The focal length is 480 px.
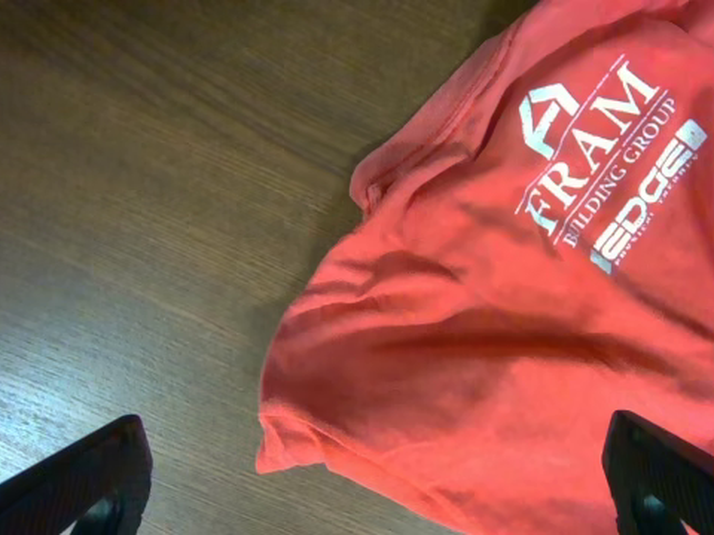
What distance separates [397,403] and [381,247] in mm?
83

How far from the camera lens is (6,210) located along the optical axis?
285 mm

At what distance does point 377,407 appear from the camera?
0.252 meters

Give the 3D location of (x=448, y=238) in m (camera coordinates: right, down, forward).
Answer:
(0.049, -0.015, 0.256)

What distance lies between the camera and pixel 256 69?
0.277 meters

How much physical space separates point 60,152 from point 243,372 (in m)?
0.164

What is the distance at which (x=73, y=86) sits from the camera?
0.930 feet

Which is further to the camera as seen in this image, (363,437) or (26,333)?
(26,333)

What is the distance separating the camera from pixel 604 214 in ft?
0.827

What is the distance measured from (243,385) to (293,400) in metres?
0.039

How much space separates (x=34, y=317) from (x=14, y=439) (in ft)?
0.233

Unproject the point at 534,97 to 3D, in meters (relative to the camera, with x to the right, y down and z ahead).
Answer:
(0.094, -0.090, 0.251)

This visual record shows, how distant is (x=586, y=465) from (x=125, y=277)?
0.906ft

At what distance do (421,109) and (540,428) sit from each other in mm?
183

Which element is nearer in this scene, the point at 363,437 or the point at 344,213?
the point at 363,437

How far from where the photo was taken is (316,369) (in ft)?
0.852

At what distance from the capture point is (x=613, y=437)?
0.298 ft

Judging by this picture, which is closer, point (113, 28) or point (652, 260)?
point (652, 260)

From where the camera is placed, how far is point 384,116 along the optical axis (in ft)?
0.892

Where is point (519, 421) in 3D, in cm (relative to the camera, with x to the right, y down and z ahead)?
(8.5, 8.0, 24.6)

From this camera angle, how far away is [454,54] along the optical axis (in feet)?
0.884
